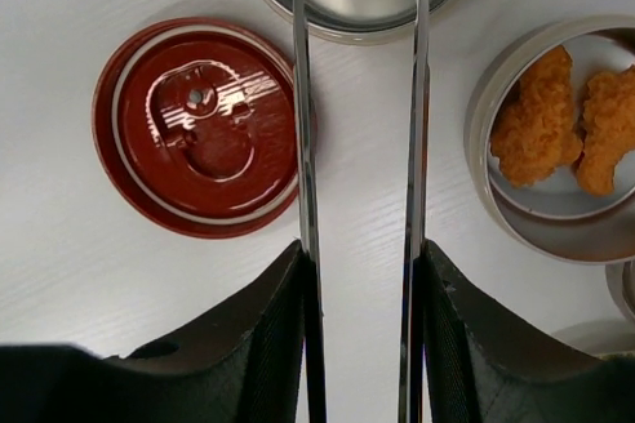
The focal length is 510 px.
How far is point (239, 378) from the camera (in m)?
0.065
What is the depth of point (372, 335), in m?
0.313
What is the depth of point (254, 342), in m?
0.077
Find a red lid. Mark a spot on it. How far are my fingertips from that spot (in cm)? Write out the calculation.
Where the fingertips would meet: at (363, 247), depth ≈ 14.9 cm
Red lid: at (194, 132), depth ≈ 27.5 cm
Ahead = object depth − fingertip depth = 27.5 − 14.9 = 12.6 cm
Right of the fingertips ≈ -9.6 cm
Down from the fingertips ≈ -4.5 cm
Distance = √(ahead² + right² + down²) = √(12.6² + (-9.6)² + (-4.5)²) = 16.5 cm
